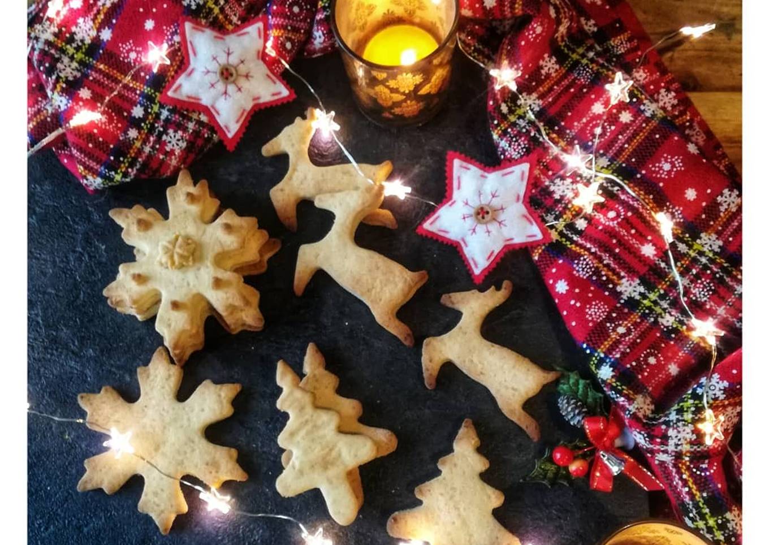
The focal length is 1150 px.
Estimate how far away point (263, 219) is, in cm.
60.8
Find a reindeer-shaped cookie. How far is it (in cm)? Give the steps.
Pixel: (358, 260)
Edge pixels: (316, 196), (412, 345)
Size in pixels = √((412 - 316)² + (345 - 196)²) = 177 px
True size ≈ 9.0 cm
Distance = focal length · true size / size in pixels = 1150 · 9.0 / 177 = 58.5 cm
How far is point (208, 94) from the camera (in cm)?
60.0
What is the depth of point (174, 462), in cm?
58.4
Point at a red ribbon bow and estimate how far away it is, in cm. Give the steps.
Pixel: (613, 455)
Edge pixels: (590, 416), (647, 491)
Size in pixels = √((647 - 590)² + (491 - 416)²) = 94 px
True size ≈ 4.6 cm
Distance = focal length · true size / size in pixels = 1150 · 4.6 / 94 = 56.3 cm
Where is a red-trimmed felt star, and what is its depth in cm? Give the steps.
Pixel: (226, 77)
Edge pixels: (188, 18), (251, 115)
Size in pixels = √((251 - 188)² + (115 - 18)²) = 116 px
True size ≈ 6.0 cm
Distance = focal length · true size / size in pixels = 1150 · 6.0 / 116 = 59.5 cm
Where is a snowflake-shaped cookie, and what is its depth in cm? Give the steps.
Pixel: (190, 267)
Edge pixels: (184, 171), (194, 350)
Size in pixels = √((194 - 184)² + (350 - 171)²) = 179 px
True size ≈ 9.2 cm
Distance = focal length · true size / size in pixels = 1150 · 9.2 / 179 = 59.1 cm
